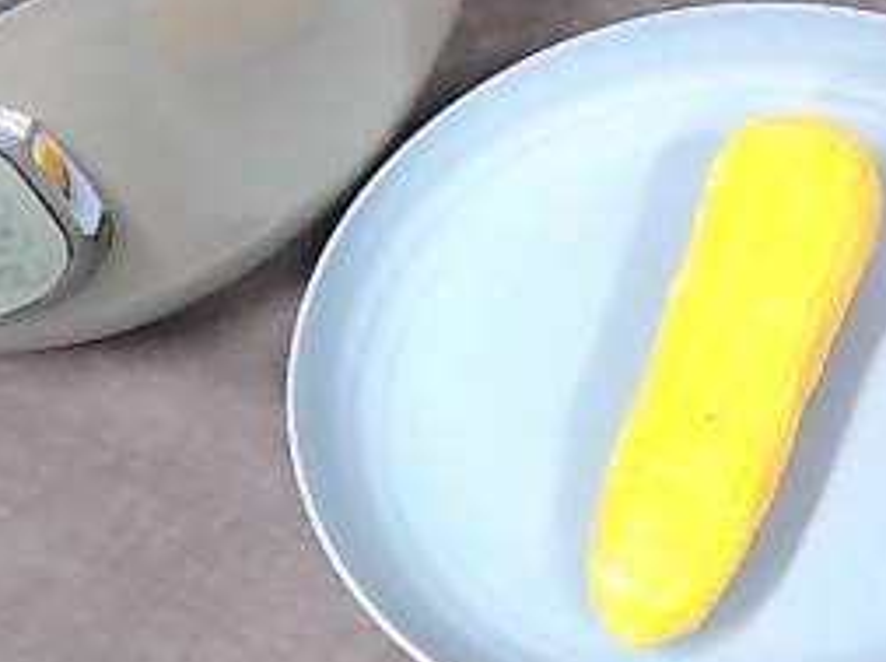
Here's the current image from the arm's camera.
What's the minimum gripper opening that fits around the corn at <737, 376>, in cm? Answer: 3.5cm wide.
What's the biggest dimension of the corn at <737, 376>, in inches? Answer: 5.1in or so.
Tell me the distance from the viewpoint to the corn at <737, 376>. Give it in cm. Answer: Close to 34.5cm.
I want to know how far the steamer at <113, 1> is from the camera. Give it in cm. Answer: 33.3cm from the camera.
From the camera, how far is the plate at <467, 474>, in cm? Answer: It's about 39.2cm away.
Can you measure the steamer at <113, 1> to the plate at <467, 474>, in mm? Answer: Close to 142mm.
